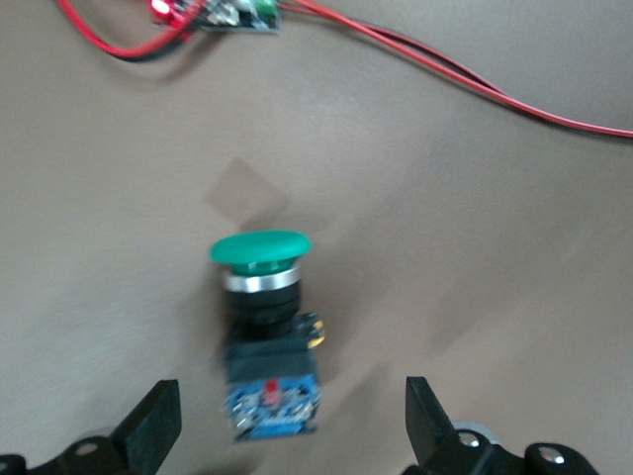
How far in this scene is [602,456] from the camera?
192 mm

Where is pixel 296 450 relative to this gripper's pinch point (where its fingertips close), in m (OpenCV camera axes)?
(-0.001, 0.036, 0.015)

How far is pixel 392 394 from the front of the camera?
0.179m

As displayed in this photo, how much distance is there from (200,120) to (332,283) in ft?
0.293

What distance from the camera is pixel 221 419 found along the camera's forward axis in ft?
0.572

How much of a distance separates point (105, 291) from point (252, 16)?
12.9cm

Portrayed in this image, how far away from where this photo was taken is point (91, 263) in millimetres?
161

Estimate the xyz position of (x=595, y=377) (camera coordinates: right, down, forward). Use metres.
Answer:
(0.136, 0.067, 0.187)

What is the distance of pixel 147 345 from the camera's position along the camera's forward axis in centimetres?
16.7

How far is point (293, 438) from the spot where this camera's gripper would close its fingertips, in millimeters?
33

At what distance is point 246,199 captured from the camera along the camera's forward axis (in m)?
0.164

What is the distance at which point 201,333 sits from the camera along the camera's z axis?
0.169 metres

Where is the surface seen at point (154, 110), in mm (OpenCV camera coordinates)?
(-68, -54, 156)

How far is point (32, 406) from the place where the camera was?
0.165 metres

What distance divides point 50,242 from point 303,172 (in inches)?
4.30

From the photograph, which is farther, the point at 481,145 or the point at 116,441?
the point at 481,145

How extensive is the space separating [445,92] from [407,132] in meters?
0.024

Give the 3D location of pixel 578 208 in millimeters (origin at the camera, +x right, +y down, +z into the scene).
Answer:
(120, -16, 176)

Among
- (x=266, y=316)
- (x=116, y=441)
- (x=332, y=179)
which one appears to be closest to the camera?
(x=116, y=441)

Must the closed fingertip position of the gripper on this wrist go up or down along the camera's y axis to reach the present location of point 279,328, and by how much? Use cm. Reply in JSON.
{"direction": "up", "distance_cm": 2.9}

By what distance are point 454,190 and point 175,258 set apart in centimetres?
12.6

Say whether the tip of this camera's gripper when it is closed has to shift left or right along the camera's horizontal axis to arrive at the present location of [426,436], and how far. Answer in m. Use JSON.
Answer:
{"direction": "right", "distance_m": 0.044}

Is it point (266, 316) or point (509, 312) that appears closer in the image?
point (266, 316)

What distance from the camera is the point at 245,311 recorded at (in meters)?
0.145

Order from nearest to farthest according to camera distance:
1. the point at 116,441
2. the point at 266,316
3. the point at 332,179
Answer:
the point at 116,441
the point at 266,316
the point at 332,179

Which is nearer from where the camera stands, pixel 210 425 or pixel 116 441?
pixel 116 441

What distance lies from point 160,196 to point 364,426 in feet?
0.456
